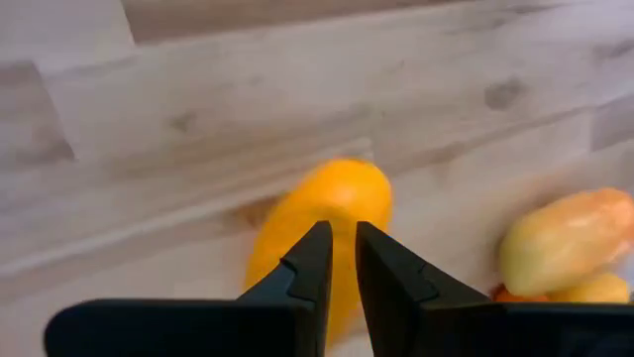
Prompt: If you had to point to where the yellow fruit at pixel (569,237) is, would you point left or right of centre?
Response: Right

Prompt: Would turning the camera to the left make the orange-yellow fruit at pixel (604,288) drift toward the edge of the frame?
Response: Yes

